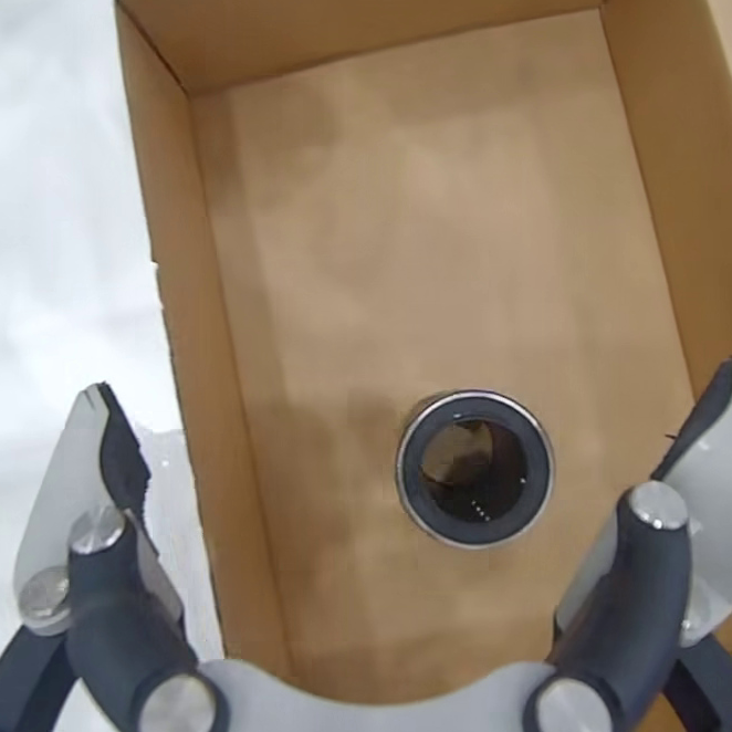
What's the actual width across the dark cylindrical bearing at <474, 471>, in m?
approx. 0.050 m
